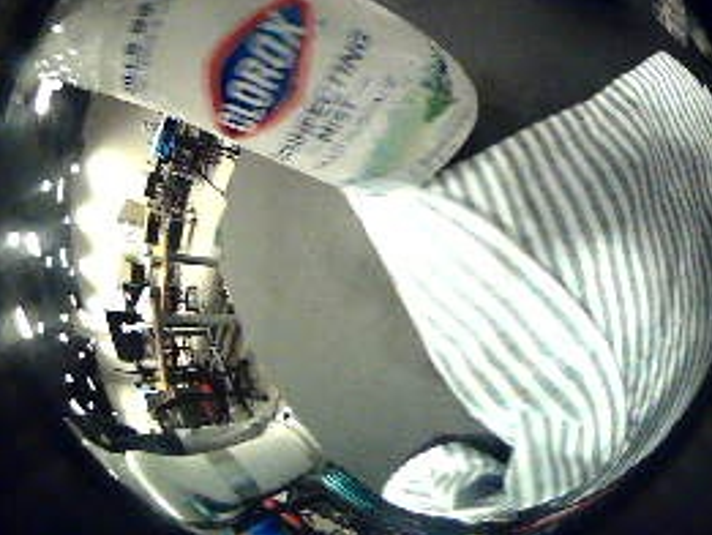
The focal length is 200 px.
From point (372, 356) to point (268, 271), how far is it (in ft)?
0.50

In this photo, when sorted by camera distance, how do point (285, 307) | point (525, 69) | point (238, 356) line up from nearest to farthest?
point (525, 69), point (285, 307), point (238, 356)

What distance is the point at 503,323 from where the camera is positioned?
0.10 m

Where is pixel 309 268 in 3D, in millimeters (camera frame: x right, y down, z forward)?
(-43, 2, 193)

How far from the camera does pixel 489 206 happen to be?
0.325ft

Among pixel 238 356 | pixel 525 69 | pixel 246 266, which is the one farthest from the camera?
pixel 238 356

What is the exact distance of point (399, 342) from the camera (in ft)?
0.46

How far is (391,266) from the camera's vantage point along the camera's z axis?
14.3cm

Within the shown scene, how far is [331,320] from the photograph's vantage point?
0.583 ft

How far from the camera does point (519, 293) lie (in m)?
0.09

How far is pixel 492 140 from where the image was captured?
0.313ft

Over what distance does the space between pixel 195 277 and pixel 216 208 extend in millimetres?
1268

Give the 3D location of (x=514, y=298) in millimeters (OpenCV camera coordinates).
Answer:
(81, 22, 91)

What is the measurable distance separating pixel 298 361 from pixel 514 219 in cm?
21.9

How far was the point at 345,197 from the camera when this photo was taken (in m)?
0.17

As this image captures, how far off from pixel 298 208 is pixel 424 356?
17.4cm

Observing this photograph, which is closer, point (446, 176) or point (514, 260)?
point (514, 260)

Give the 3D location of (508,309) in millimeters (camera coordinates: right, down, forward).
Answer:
(78, 28, 93)

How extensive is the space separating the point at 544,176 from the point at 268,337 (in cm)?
29.2

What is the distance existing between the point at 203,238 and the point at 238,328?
176.9cm

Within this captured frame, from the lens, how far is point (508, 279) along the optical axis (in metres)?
0.09

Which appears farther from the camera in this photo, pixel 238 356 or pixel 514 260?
pixel 238 356

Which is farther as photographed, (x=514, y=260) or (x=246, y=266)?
(x=246, y=266)
